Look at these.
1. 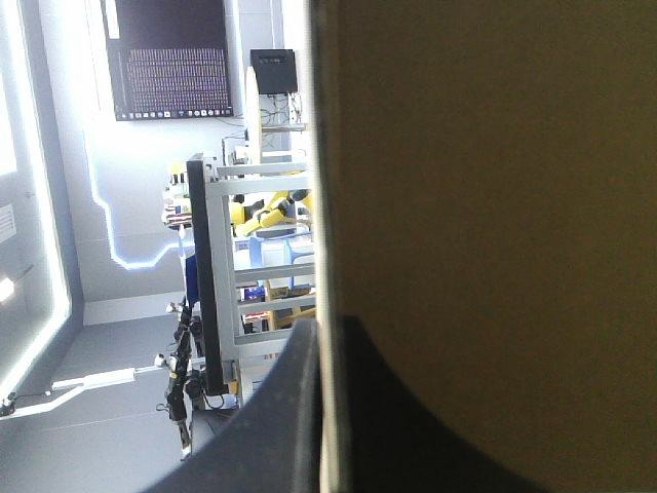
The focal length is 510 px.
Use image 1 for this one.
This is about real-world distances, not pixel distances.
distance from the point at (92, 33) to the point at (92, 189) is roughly 1.8 metres
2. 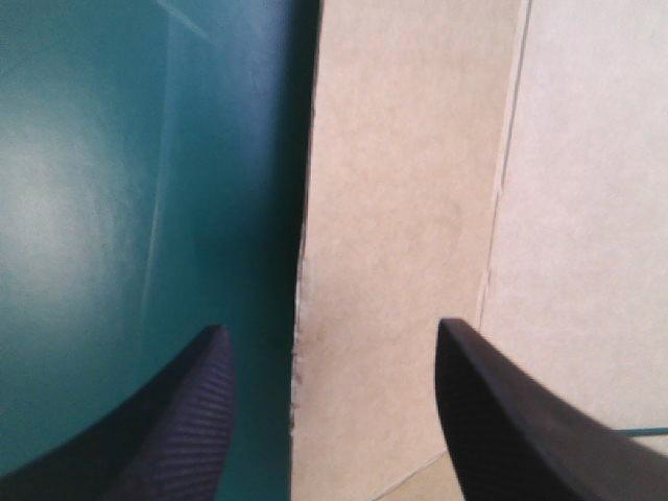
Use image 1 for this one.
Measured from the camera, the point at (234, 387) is 2.2 metres away.
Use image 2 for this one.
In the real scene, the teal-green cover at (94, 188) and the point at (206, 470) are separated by 0.1 metres, point to point.
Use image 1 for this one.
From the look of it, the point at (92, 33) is 5.9 metres from the camera.
